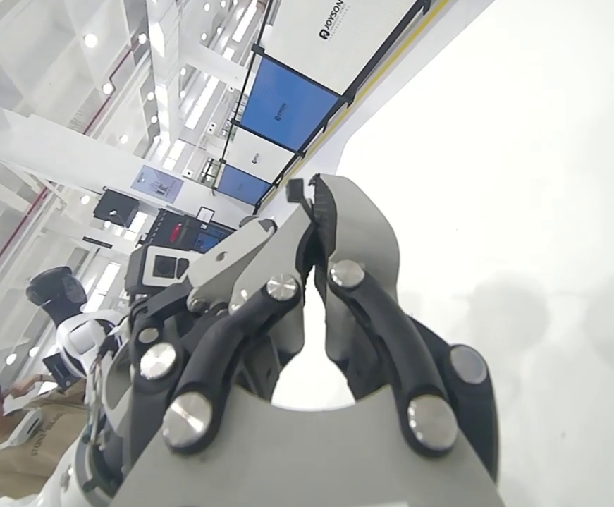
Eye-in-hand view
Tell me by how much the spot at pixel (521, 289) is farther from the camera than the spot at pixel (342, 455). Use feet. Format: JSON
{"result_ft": 0.5}
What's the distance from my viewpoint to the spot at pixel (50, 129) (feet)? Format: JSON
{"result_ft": 10.7}
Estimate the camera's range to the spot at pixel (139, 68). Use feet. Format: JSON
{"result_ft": 15.4}
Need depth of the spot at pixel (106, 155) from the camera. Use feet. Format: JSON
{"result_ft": 11.2}
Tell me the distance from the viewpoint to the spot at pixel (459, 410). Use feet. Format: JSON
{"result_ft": 0.2}
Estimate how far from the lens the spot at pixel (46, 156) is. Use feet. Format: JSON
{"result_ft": 10.7}
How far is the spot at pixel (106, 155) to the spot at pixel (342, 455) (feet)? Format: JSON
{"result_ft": 13.6}
